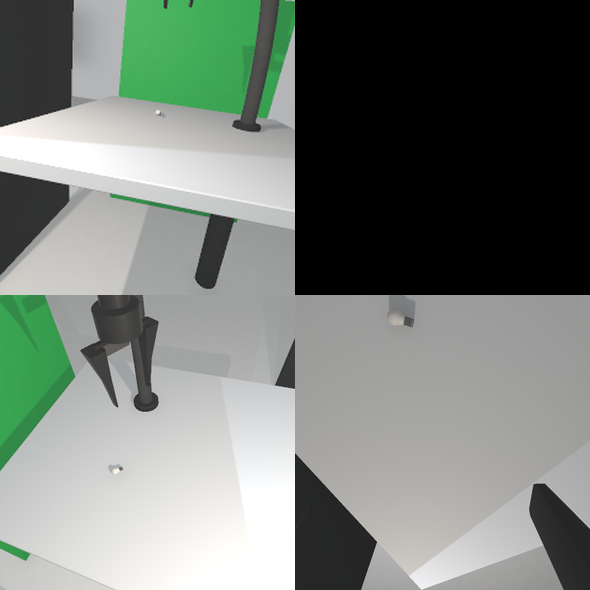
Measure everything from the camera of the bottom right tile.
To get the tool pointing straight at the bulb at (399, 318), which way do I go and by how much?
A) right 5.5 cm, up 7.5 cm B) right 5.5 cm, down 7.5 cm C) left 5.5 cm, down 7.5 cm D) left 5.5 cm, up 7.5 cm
D

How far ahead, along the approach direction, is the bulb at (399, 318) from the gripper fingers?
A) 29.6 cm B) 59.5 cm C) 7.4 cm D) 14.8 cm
A

